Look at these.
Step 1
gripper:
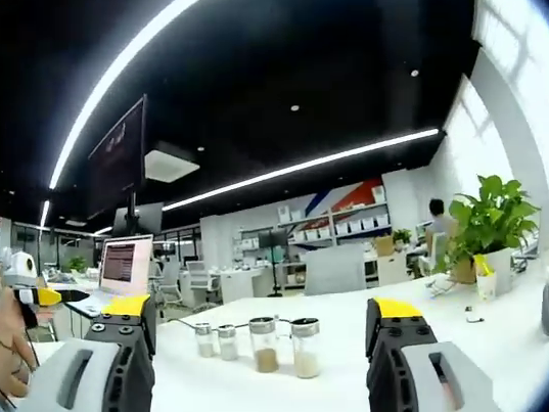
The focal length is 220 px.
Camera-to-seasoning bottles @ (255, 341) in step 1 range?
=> The seasoning bottles @ (255, 341) in step 1 has a depth from the camera of 0.38 meters.
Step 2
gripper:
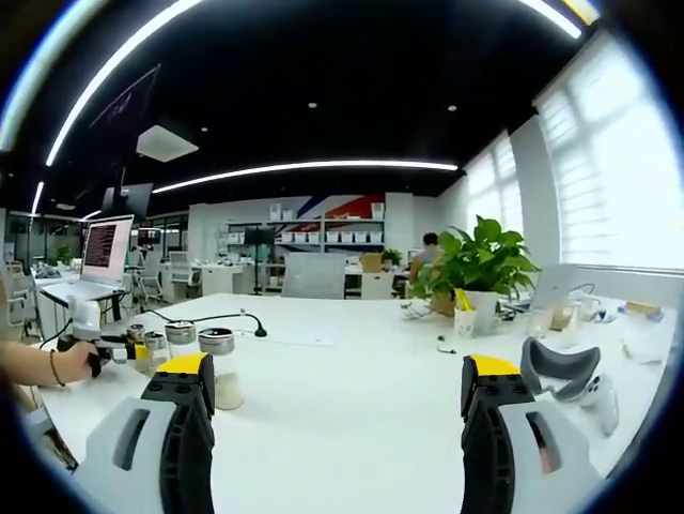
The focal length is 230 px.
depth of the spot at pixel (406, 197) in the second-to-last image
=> Measured from the camera, the spot at pixel (406, 197) in the second-to-last image is 4.53 meters away.
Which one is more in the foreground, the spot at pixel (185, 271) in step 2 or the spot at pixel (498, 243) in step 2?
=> When the spot at pixel (185, 271) in step 2 and the spot at pixel (498, 243) in step 2 are compared by distance to the camera, the closer is the spot at pixel (498, 243) in step 2.
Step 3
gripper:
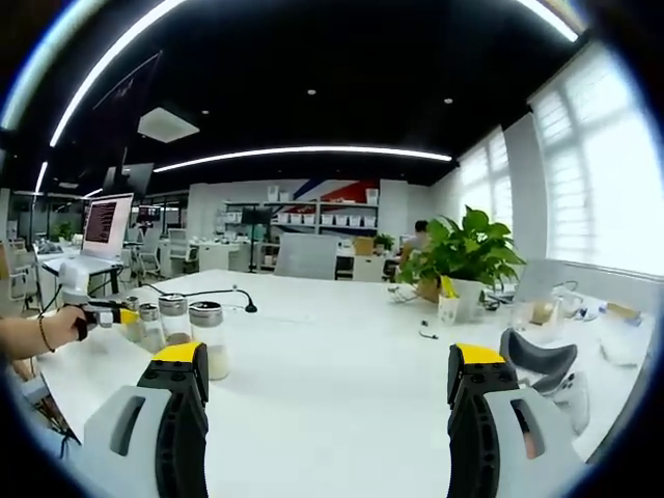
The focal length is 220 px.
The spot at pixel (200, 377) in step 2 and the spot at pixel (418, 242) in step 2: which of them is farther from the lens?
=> Comparing the spot at pixel (418, 242) in step 2 and the spot at pixel (200, 377) in step 2, the more distant object is the spot at pixel (418, 242) in step 2.
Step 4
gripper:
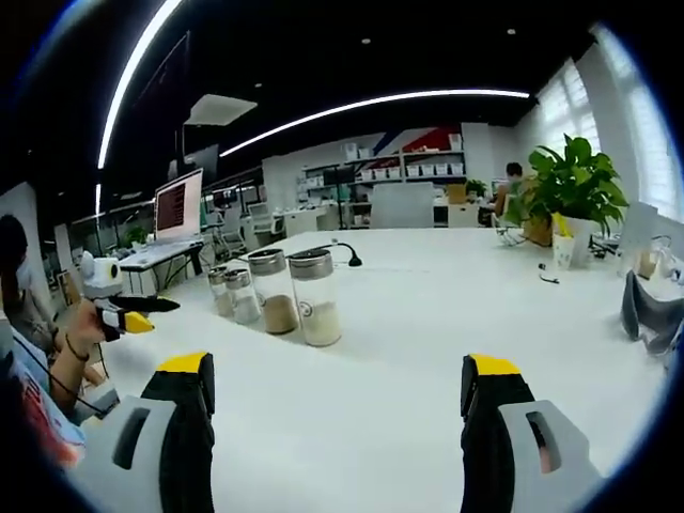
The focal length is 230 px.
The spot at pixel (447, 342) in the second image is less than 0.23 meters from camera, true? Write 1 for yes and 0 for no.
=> 0
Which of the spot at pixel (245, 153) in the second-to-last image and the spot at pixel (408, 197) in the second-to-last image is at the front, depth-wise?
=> Weighing the spot at pixel (245, 153) in the second-to-last image against the spot at pixel (408, 197) in the second-to-last image for camera distance, the nearer is the spot at pixel (245, 153) in the second-to-last image.
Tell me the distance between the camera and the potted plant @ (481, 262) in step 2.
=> By my estimate, the potted plant @ (481, 262) in step 2 is 0.55 meters from the camera.
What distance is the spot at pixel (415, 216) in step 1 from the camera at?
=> The distance from the camera to the spot at pixel (415, 216) in step 1 comes out to 4.32 meters.
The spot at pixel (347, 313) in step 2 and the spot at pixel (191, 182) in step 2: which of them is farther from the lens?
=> Measured from the camera, the farther of the spot at pixel (347, 313) in step 2 and the spot at pixel (191, 182) in step 2 is the spot at pixel (191, 182) in step 2.
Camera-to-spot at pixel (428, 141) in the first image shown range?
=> The estimated depth of the spot at pixel (428, 141) in the first image shown from the camera is 3.76 meters.
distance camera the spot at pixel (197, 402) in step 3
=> Seen from the camera, the spot at pixel (197, 402) in step 3 lies at a depth of 0.06 meters.
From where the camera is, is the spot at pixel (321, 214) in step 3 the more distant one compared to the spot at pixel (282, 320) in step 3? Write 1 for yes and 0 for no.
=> 1
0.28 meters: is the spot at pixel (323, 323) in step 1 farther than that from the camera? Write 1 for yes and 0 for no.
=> 1
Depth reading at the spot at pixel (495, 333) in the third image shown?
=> Along the camera's viewing axis, the spot at pixel (495, 333) in the third image shown is 0.45 meters out.
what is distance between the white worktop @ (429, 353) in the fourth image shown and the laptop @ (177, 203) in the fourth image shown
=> Between the white worktop @ (429, 353) in the fourth image shown and the laptop @ (177, 203) in the fourth image shown, the distance is 0.89 meters.
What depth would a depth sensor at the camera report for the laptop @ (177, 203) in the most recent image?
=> The distance from the camera to the laptop @ (177, 203) in the most recent image is 0.67 meters.
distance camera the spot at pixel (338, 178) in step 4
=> The z-distance from the camera to the spot at pixel (338, 178) in step 4 is 3.91 meters.
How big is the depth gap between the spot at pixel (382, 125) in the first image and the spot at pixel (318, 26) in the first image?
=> The extra depth of the spot at pixel (382, 125) in the first image over the spot at pixel (318, 26) in the first image is 1.79 meters.
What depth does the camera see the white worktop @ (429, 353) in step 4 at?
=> The range from the camera to the white worktop @ (429, 353) in step 4 is 0.24 meters.
